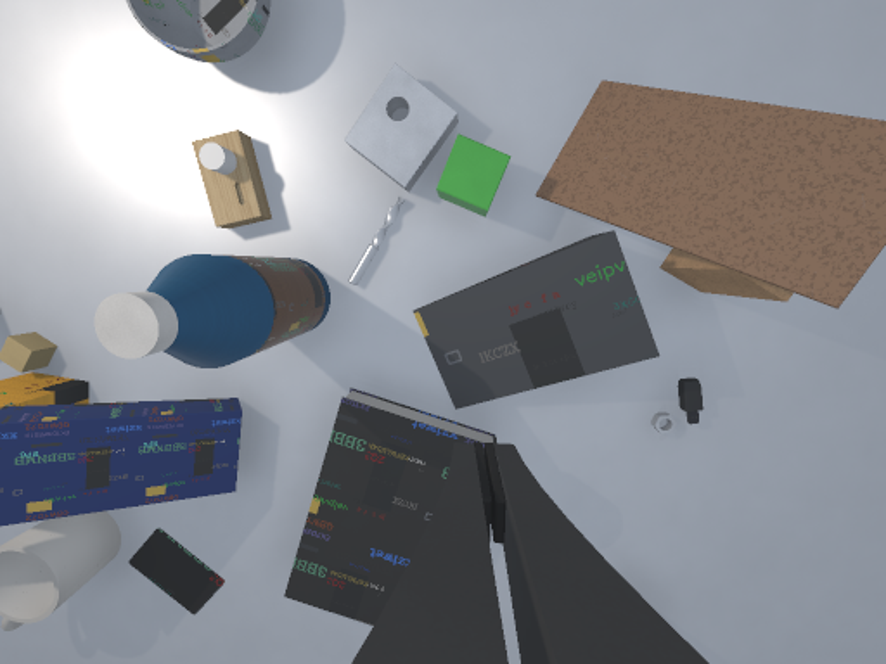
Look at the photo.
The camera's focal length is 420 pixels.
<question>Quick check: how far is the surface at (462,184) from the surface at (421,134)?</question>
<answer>5.5 cm</answer>
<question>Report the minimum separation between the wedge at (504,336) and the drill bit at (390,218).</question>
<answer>5.2 cm</answer>
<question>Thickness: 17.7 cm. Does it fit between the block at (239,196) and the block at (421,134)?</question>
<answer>no</answer>
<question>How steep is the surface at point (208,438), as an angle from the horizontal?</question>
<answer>35 deg</answer>
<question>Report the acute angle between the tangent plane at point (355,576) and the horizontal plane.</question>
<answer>0 deg</answer>
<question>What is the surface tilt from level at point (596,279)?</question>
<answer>19 deg</answer>
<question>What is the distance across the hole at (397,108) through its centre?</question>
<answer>1.8 cm</answer>
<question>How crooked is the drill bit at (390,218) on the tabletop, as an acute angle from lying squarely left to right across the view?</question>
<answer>58 deg</answer>
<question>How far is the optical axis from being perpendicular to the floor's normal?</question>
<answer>81 deg</answer>
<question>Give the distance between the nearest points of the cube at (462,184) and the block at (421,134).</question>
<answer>1.3 cm</answer>
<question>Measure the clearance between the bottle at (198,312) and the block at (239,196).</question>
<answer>3.5 cm</answer>
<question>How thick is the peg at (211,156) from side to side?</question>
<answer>2.0 cm</answer>
